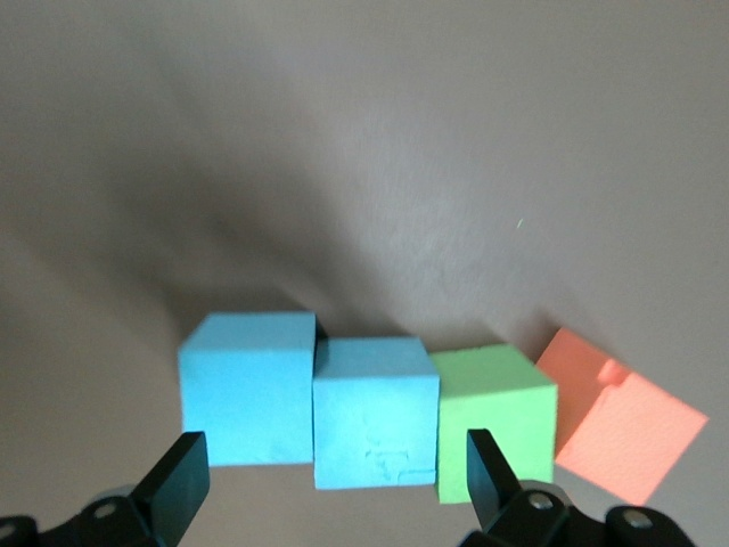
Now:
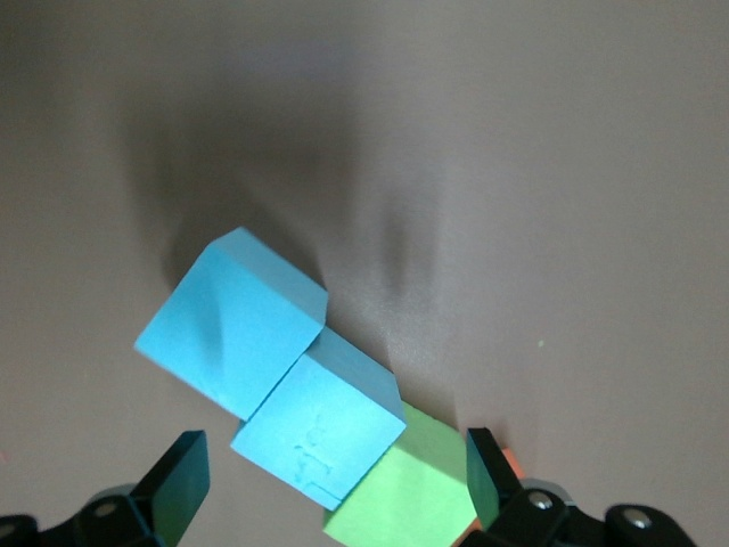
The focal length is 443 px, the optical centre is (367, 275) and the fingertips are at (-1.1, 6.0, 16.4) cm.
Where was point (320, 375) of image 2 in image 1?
[340, 387]
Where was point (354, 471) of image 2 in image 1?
[427, 440]
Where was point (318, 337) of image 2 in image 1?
[322, 356]
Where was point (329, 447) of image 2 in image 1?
[392, 436]
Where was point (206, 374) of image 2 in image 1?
[254, 449]
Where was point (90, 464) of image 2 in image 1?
out of view
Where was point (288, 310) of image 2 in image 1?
[275, 358]
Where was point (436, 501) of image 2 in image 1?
[515, 418]
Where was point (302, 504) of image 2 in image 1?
[408, 493]
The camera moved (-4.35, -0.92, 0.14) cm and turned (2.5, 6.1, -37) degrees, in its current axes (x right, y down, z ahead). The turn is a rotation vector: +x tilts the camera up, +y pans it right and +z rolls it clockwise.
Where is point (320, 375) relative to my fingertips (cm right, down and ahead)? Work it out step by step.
Match in image 1: (340, 387)
Lens distortion: small
Corrected for the turn = (340, 387) rotated by (-2.5, -6.1, 37) degrees = (224, 354)
Parallax in x = 224 - 320 = -96 px
Pixels from centre = 224 - 367 = -143 px
Depth = (focal length * move right - pixels from centre * move ahead) / parallax = (443 * (-4.35) - (-143) * 0.14) / (-96) = (-1927.05 - (-20.02)) / (-96) = -1907.03 / (-96) = 19.9 cm
Right of the camera = (x - centre x) * depth / focal length = (320 - 367) * 19.9 / 443 = -2.1 cm
Down from the camera = (y - centre y) * depth / focal length = (375 - 275) * 19.9 / 443 = 4.5 cm
Offset = (right, down, depth) - fingertips = (-2.1, 4.5, 19.9) - (-1.1, 6.0, 16.4) = (-1.0, -1.5, 3.5) cm
Would the fingertips close on that exact spot? no
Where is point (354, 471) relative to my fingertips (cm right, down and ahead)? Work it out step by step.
Match in image 1: (427, 440)
Lens distortion: small
Corrected for the turn = (427, 440) rotated by (-2.5, -6.1, 37) degrees = (264, 450)
Parallax in x = 264 - 354 = -90 px
Pixels from centre = 264 - 367 = -103 px
Depth = (focal length * move right - pixels from centre * move ahead) / parallax = (443 * (-4.35) - (-103) * 0.14) / (-90) = (-1927.05 - (-14.42)) / (-90) = -1912.63 / (-90) = 21.3 cm
Right of the camera = (x - centre x) * depth / focal length = (354 - 367) * 21.3 / 443 = -0.6 cm
Down from the camera = (y - centre y) * depth / focal length = (471 - 275) * 21.3 / 443 = 9.4 cm
Offset = (right, down, depth) - fingertips = (-0.6, 9.4, 21.3) - (-1.1, 6.0, 16.4) = (0.5, 3.4, 4.9) cm
Would the fingertips close on that exact spot? no
